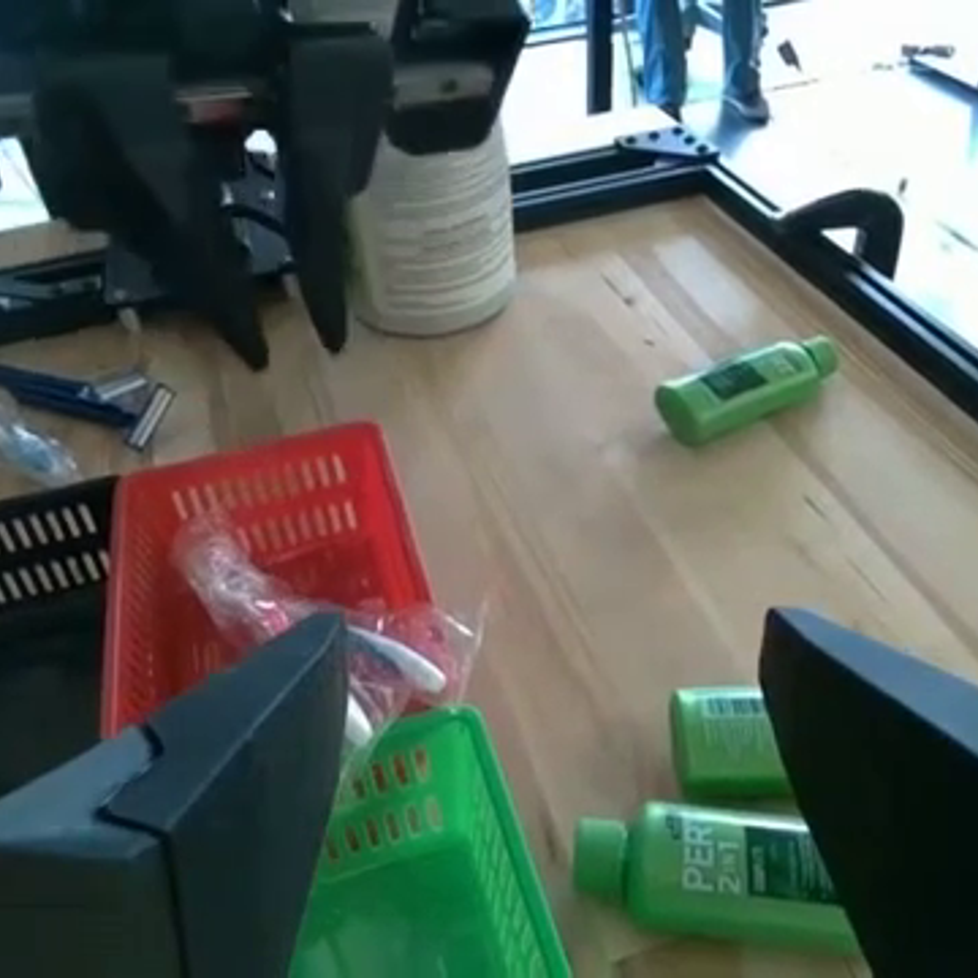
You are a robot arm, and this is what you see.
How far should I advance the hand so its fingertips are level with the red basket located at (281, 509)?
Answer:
270 mm
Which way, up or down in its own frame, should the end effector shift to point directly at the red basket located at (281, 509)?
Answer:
down
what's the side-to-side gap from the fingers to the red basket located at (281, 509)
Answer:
104 mm to the left
